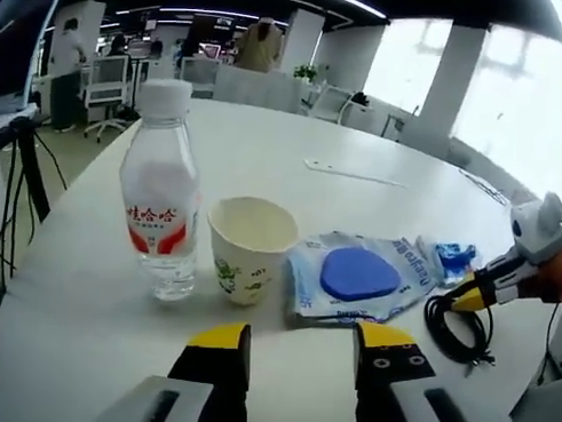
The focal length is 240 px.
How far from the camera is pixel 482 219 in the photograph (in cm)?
61.8

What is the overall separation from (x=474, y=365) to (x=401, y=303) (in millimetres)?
137

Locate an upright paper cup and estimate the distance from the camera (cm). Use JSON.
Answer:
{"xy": [251, 251], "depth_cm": 16.4}

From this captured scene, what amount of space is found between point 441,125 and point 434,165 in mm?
2025

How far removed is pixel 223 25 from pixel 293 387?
11.937 ft

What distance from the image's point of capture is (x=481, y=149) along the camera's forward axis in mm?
2021

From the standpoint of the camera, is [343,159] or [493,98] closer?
[343,159]

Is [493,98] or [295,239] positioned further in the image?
[493,98]

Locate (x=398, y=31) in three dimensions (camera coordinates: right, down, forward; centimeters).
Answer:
(203.3, -332.1, 310.2)

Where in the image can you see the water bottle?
(161, 221)

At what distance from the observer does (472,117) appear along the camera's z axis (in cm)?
208.8

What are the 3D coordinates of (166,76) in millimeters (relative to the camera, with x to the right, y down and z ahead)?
(-2597, -2990, 4335)

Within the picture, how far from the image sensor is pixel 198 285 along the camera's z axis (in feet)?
0.717

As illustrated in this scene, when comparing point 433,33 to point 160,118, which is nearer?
point 160,118

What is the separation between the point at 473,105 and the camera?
6.692 feet

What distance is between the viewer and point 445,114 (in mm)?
2364

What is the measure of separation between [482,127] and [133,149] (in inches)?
125.44

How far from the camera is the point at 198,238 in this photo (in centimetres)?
27.2

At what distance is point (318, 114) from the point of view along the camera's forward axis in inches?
99.41
